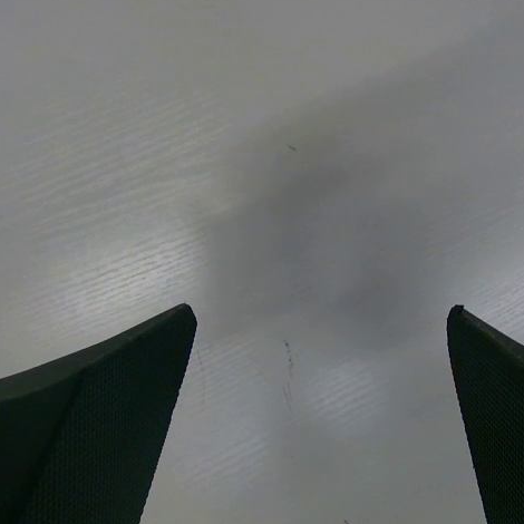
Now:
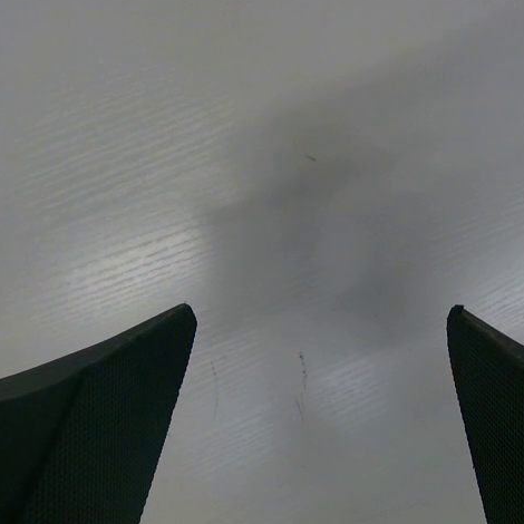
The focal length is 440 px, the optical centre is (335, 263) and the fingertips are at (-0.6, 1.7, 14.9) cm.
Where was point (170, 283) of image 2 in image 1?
[167, 286]
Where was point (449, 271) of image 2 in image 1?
[444, 272]
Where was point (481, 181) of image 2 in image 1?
[472, 184]
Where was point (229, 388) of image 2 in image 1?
[224, 391]
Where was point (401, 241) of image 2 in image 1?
[395, 244]
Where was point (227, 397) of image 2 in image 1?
[224, 400]
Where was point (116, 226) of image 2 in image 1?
[112, 231]
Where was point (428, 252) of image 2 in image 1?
[422, 254]
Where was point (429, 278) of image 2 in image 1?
[424, 279]
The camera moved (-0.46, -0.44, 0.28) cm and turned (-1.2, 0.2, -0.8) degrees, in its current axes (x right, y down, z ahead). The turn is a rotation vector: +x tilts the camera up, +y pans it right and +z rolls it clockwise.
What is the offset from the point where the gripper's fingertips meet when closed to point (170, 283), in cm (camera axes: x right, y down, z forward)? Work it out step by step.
Same point in image 1: (167, 286)
Lens distortion: small
Without the rotation = (167, 286) rotated by (1.2, -0.2, 0.8) degrees = (165, 274)
Parallax in y = 274 - 283 = -9 px, too small to triangulate
Depth ≈ 25.1 cm
Right of the camera = (x - centre x) · depth / focal length = (170 - 335) · 25.1 / 440 = -9.4 cm
Down from the camera = (y - centre y) · depth / focal length = (283 - 263) · 25.1 / 440 = 1.1 cm
From the fingertips = (right, down, depth) - fingertips = (-9.4, 1.1, 25.1) - (-0.6, 1.7, 14.9) = (-8.8, -0.6, 10.2) cm
Between the fingers? no
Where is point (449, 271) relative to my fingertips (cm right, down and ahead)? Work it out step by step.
Same point in image 1: (444, 272)
Lens distortion: small
Without the rotation = (444, 272) rotated by (1.2, -0.2, 0.8) degrees = (442, 264)
Parallax in x = 442 - 449 = -7 px, too small to triangulate
Depth ≈ 27.7 cm
Right of the camera = (x - centre x) · depth / focal length = (449 - 335) · 27.7 / 440 = 7.2 cm
Down from the camera = (y - centre y) · depth / focal length = (271 - 263) · 27.7 / 440 = 0.5 cm
From the fingertips = (right, down, depth) - fingertips = (7.2, 0.5, 27.7) - (-0.6, 1.7, 14.9) = (7.8, -1.2, 12.8) cm
Between the fingers? no
